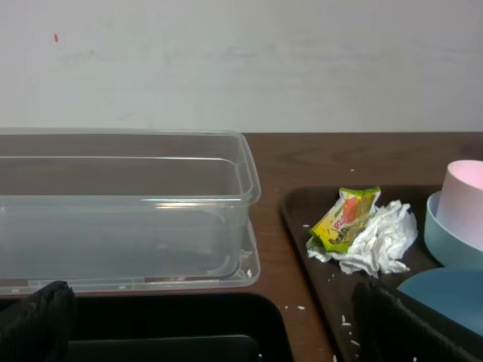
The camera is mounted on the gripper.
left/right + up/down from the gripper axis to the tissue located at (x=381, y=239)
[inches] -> 6.7 inches right / 4.9 inches down.
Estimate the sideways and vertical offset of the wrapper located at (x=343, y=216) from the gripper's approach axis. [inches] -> 5.7 inches right / 4.8 inches down.
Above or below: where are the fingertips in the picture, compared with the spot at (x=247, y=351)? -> Above.
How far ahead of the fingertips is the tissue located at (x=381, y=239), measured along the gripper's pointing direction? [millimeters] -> About 198 millimeters.
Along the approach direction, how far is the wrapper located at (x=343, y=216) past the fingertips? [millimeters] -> About 235 millimeters.
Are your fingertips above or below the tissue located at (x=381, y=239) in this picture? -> Below.
